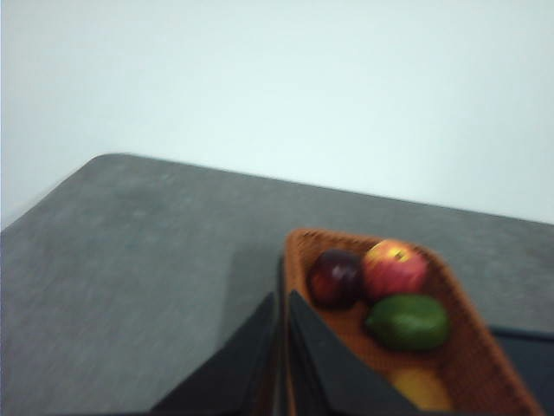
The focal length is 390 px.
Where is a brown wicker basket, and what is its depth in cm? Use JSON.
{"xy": [481, 381], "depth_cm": 34.9}
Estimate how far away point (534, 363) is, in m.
0.442
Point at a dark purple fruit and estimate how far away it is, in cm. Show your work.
Pixel: (335, 273)
Edges: (332, 306), (336, 248)
Span in the image = √((336 - 332)² + (306 - 248)²) = 58 px
Actual span ≈ 6.2 cm
Depth = focal length · actual span / span in the image = 390 · 6.2 / 58 = 41.7 cm
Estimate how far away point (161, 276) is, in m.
0.455
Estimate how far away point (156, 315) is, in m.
0.399
